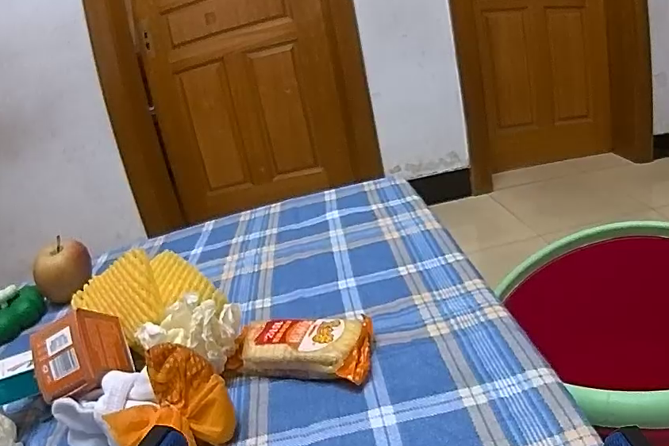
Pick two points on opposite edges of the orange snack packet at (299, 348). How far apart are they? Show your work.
Physical size ≈ 3.6 cm
Endpoints: (297, 378), (302, 319)
Apparent size = √((302 - 297)² + (378 - 319)²) = 59 px
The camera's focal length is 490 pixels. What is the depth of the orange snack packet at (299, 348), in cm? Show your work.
Depth = focal length × physical size / apparent size = 490 × 3.6 / 59 = 29.9 cm
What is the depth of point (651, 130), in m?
2.08
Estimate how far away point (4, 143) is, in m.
1.42
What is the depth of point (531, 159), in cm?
224.1
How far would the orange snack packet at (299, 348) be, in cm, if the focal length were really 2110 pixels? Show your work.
Depth = focal length × physical size / apparent size = 2110 × 3.6 / 59 = 128.7 cm
